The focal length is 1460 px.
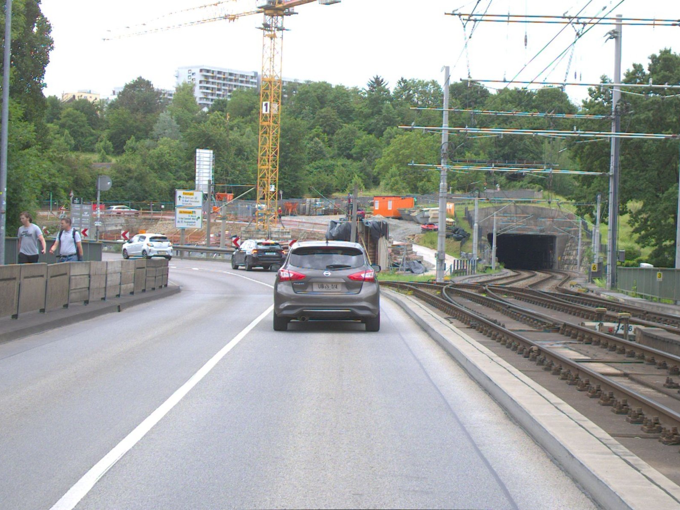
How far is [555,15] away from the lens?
139ft

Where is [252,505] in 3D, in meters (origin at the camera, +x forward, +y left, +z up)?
(8.30, 0.50, -1.42)

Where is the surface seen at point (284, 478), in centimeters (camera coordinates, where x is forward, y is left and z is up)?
(916, 35, -139)

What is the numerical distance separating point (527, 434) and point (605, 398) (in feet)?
10.3

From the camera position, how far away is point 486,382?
15.6 m

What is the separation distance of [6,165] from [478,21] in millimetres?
16791

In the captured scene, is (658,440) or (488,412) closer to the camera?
(658,440)

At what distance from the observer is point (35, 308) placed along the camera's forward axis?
2247 centimetres

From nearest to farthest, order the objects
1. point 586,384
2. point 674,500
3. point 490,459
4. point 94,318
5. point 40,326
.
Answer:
point 674,500, point 490,459, point 586,384, point 40,326, point 94,318

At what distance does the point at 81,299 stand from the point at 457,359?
997 cm

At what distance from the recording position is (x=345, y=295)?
75.8 feet

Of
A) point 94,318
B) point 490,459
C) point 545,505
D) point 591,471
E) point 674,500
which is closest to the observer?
point 674,500

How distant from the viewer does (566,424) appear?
1098cm

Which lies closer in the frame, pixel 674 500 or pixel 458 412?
pixel 674 500

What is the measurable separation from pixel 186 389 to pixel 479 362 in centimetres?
403

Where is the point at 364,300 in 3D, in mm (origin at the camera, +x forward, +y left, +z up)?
(23035, -389, -713)

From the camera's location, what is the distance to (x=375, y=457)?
10.0 metres

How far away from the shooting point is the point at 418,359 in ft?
61.0

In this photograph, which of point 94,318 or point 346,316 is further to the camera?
point 94,318

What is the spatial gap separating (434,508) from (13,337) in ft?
40.5

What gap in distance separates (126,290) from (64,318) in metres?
8.67

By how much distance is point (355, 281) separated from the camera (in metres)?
23.1

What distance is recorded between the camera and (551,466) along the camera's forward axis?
9815 mm
